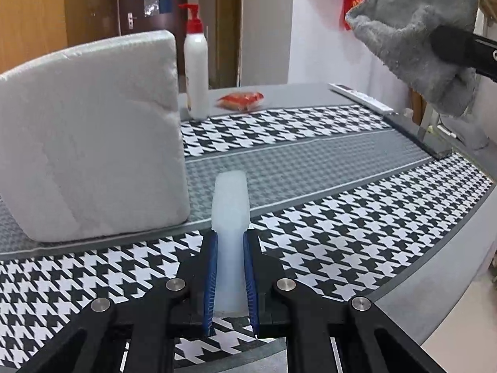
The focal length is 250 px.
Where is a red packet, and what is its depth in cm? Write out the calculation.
Position in the image: (241, 101)
Edge pixels: (216, 103), (261, 101)
Apparent span = sqrt((261 - 216)**2 + (103 - 101)**2) = 45 px
Real span ~ 8.6 cm
Depth = focal length * real span / apparent span = 250 * 8.6 / 45 = 47.8 cm
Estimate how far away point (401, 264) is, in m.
0.176
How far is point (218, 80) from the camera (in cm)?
282.7
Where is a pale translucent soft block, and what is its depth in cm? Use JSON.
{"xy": [229, 210], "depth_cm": 14.5}
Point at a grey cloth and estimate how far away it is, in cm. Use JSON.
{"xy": [415, 30], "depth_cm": 8.3}
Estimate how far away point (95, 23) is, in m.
1.566
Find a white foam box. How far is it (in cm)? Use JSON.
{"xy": [80, 139], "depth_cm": 14.5}
